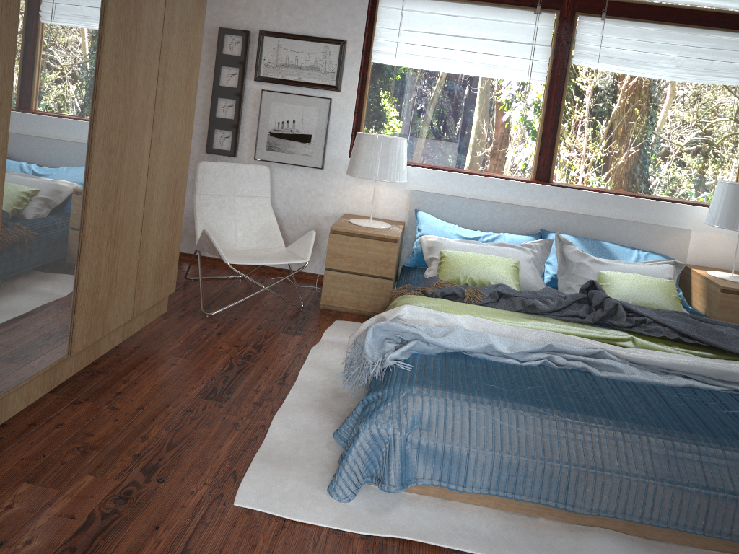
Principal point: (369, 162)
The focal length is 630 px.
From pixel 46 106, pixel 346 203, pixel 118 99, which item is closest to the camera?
pixel 46 106

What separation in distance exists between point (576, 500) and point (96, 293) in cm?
181

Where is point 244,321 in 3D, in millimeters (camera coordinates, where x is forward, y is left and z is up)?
(3489, 694, -879)

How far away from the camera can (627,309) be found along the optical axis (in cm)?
314

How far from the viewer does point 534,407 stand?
2.16m

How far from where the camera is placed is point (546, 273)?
13.1ft

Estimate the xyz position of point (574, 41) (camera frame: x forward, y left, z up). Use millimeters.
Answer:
(4354, -1420, 839)

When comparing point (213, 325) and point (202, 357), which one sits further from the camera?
point (213, 325)

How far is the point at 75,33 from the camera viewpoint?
2028 millimetres

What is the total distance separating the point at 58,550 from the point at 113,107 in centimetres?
139

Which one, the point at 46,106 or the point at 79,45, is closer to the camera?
the point at 46,106

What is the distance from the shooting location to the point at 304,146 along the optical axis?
4.44 metres

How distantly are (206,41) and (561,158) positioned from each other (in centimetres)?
265

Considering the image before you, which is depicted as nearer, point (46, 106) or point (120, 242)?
point (46, 106)

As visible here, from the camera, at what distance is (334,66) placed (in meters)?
4.38

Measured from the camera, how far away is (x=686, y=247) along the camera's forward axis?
4.18 meters

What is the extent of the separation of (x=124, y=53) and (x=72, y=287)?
0.86 metres

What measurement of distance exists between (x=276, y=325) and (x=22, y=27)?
219 centimetres

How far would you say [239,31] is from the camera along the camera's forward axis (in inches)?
174

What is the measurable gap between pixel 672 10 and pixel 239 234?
3246mm

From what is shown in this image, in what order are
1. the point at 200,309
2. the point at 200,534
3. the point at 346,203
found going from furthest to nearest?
1. the point at 346,203
2. the point at 200,309
3. the point at 200,534

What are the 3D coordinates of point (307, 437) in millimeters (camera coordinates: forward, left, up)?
(2301, 225, -1004)

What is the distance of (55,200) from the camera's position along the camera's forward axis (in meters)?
2.05
